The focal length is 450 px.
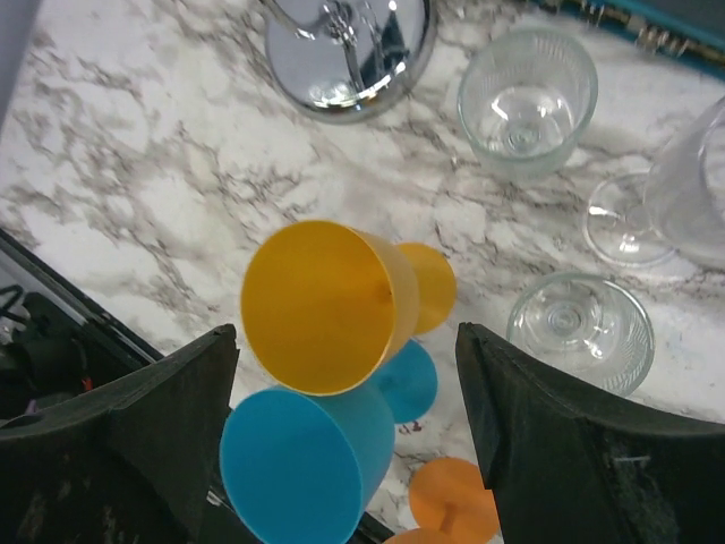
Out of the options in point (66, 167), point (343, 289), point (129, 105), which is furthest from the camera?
point (66, 167)

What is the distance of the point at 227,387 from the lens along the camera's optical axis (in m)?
0.14

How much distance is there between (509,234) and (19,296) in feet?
1.82

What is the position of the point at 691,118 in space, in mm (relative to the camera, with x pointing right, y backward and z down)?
(217, -292, -105)

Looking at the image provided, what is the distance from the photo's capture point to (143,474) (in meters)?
0.09

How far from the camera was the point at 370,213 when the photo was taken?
37.3cm

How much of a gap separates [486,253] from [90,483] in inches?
12.12

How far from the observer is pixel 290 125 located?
15.57 inches

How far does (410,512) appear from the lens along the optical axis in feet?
1.22

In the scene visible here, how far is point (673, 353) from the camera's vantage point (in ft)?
0.99

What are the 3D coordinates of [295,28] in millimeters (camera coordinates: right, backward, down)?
(-59, -366, -205)

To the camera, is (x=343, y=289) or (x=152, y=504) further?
(x=343, y=289)

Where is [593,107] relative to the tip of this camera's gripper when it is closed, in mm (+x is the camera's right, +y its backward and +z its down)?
(115, -62, -100)

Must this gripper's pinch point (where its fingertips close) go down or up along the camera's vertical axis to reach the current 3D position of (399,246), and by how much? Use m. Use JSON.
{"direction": "up", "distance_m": 0.042}

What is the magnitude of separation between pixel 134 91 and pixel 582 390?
0.51 meters

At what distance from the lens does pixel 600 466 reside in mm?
61

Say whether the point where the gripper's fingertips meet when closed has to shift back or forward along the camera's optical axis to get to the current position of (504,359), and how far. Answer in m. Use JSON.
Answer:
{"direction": "back", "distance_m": 0.042}

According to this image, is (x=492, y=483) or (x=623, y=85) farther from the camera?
(x=623, y=85)

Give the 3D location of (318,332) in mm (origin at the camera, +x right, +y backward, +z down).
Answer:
(-26, -245, 32)

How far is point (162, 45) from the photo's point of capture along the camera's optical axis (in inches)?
17.38

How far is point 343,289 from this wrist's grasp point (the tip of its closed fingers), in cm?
11.7

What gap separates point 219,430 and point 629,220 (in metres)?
0.30

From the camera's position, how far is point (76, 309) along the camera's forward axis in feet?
1.63

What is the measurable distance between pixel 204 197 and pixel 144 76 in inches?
5.83

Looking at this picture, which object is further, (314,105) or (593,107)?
(314,105)

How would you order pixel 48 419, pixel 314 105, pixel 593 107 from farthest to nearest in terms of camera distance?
pixel 314 105
pixel 593 107
pixel 48 419

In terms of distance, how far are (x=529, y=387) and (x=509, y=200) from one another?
0.882 ft
